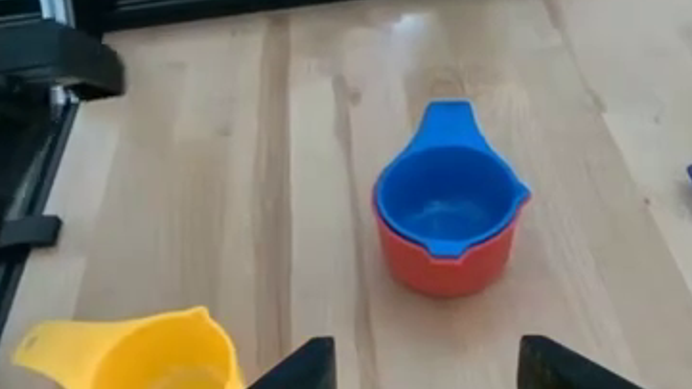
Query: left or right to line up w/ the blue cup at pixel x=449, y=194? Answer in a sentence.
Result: The side of the gripper that the blue cup at pixel x=449, y=194 is on is the right.
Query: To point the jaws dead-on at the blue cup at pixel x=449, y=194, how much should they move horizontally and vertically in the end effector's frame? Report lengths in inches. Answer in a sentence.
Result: The sideways and vertical offset from the gripper's axis to the blue cup at pixel x=449, y=194 is 1.7 inches to the right and 1.8 inches down.
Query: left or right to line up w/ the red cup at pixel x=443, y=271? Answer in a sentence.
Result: The side of the gripper that the red cup at pixel x=443, y=271 is on is the right.
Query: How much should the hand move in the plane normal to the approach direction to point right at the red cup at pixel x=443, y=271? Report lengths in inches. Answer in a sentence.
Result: The sideways and vertical offset from the gripper's axis to the red cup at pixel x=443, y=271 is 1.3 inches to the right and 2.9 inches down.
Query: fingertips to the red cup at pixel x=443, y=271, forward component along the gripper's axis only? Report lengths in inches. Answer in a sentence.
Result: In the pointing direction, the distance still to close between the jaws and the red cup at pixel x=443, y=271 is 8.7 inches.
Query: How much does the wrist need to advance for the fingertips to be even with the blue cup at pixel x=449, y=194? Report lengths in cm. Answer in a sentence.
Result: For the fingertips to be even with the blue cup at pixel x=449, y=194, the arm must advance 28.3 centimeters.
